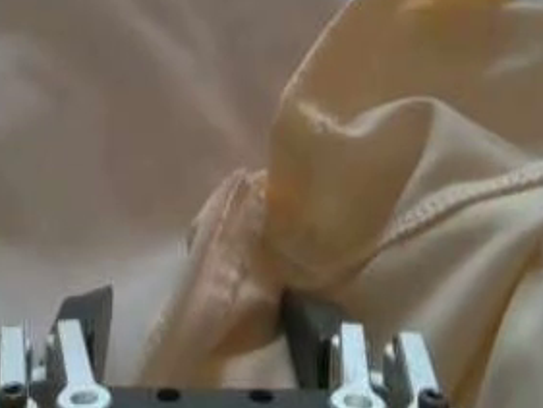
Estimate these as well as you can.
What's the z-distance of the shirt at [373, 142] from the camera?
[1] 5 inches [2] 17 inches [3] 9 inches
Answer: 3
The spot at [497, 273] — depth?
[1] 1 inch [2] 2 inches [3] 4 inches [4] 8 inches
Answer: 4
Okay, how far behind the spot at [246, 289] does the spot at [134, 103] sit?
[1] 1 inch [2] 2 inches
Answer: 2
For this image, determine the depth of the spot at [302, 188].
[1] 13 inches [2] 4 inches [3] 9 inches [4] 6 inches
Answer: 3
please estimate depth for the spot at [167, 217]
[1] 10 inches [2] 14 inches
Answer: 1
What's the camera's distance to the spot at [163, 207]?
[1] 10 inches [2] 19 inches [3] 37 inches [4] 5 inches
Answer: 1
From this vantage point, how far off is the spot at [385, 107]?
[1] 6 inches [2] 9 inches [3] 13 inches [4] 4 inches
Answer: 2
